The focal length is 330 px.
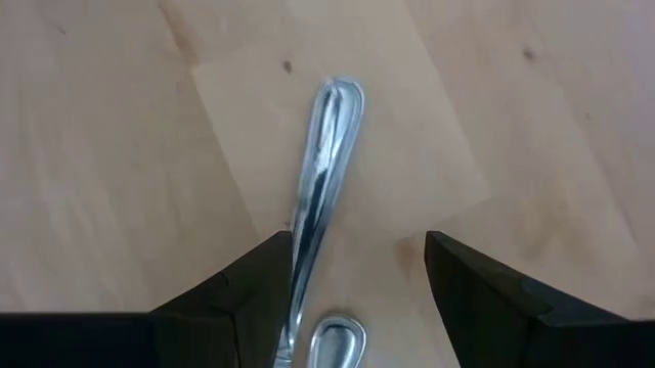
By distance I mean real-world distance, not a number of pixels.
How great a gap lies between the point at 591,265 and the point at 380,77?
11.3 cm

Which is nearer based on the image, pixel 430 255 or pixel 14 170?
pixel 430 255

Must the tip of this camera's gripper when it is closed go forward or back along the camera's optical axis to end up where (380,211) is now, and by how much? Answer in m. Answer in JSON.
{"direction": "forward", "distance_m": 0.020}

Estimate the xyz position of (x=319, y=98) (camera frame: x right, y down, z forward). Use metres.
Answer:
(-0.003, -0.034, 0.130)

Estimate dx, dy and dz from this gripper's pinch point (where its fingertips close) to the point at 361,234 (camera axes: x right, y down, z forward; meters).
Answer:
(0.002, 0.001, 0.019)

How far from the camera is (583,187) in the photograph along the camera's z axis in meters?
0.13

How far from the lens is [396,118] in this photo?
13.1 cm

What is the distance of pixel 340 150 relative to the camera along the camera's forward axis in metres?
0.13

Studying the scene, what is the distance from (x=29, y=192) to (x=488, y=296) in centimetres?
16.0

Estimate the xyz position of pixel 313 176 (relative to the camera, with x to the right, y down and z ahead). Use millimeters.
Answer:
(-6, -3, 128)

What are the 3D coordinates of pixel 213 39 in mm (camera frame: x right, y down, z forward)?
(-46, -58, 130)

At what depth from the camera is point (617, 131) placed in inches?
5.26

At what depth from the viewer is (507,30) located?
13.5cm

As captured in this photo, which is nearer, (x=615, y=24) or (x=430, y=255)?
(x=430, y=255)

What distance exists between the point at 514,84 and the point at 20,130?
0.20 m

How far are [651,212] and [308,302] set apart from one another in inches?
5.60

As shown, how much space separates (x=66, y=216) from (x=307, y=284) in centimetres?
9.6

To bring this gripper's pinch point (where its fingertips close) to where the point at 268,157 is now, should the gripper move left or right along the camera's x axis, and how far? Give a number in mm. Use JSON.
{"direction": "left", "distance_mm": 34}

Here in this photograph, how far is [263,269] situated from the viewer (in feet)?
0.24

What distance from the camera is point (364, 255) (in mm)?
128

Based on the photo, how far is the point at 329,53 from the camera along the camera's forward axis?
13.2cm

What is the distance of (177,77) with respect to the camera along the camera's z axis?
129 millimetres

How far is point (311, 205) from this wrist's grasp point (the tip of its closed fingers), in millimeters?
27

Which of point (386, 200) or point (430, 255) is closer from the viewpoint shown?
point (430, 255)

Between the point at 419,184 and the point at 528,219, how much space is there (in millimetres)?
46
